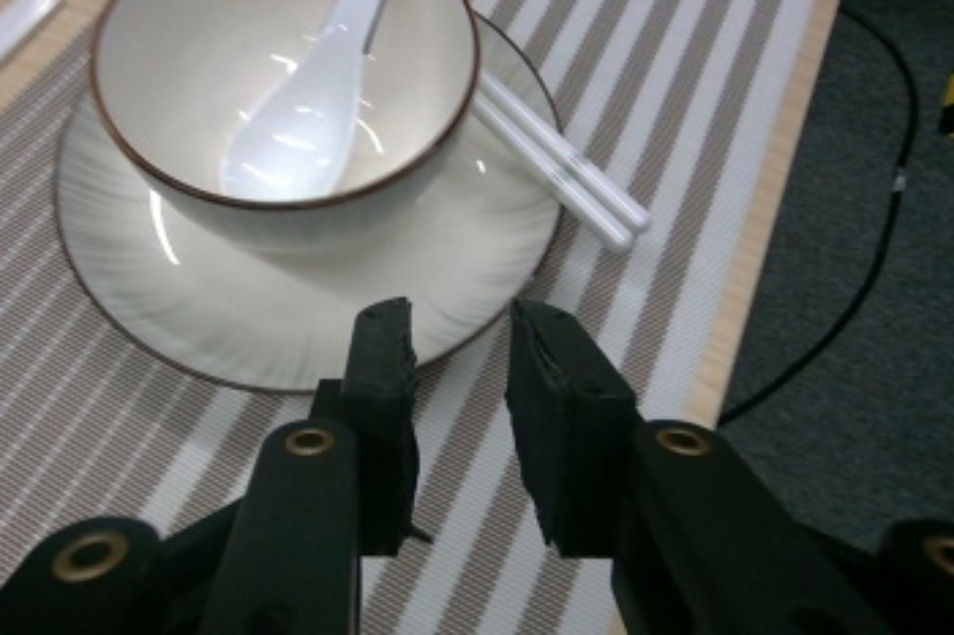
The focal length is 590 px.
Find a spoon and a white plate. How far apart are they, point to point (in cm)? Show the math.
Spoon: at (287, 159), depth ≈ 20.3 cm
White plate: at (241, 314), depth ≈ 21.0 cm
Gap across the image ≈ 5.6 cm
Depth gap = 21.0 - 20.3 = 0.7 cm
Distance = √(gap across the image² + depth gap²) = √(5.6² + 0.7²) = 5.6 cm
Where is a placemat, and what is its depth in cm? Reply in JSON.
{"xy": [17, 426], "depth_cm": 20.0}
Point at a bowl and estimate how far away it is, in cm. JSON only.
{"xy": [203, 42], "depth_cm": 21.0}
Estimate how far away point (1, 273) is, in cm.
22.3
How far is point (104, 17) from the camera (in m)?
0.17
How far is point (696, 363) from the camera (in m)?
0.22
